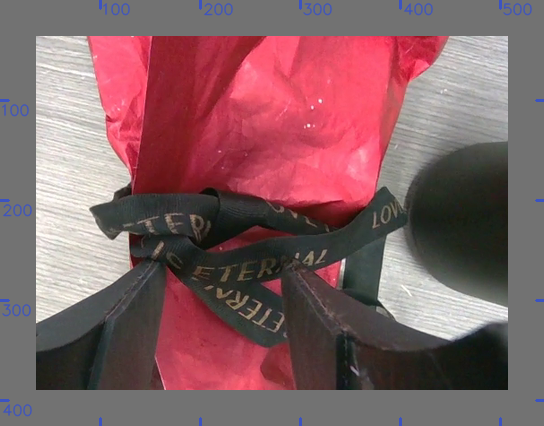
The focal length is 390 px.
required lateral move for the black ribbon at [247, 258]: Right.
